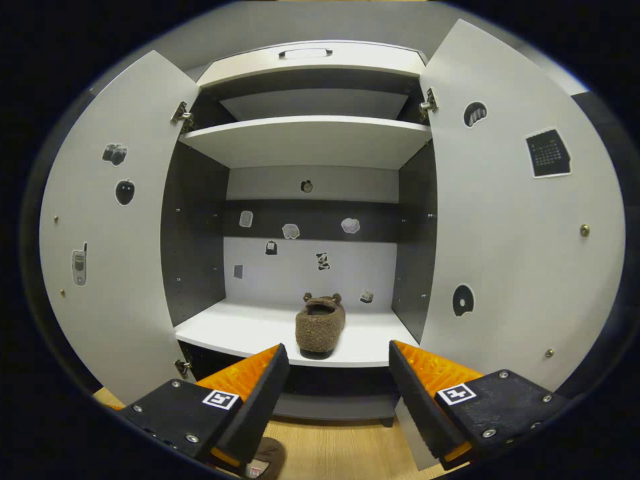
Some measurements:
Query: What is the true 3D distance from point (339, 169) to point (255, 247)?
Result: ~37.2 cm
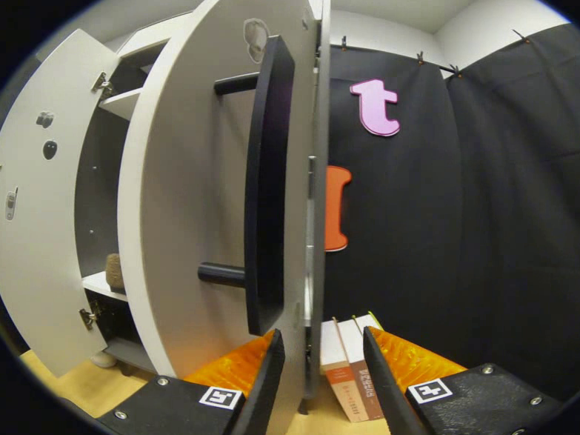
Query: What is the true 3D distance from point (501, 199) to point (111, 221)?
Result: ~131.0 cm
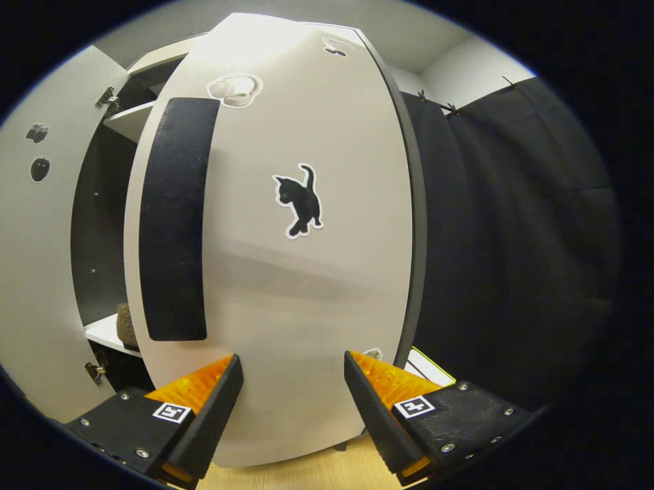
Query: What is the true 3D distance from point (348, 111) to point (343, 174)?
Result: ~7.9 cm
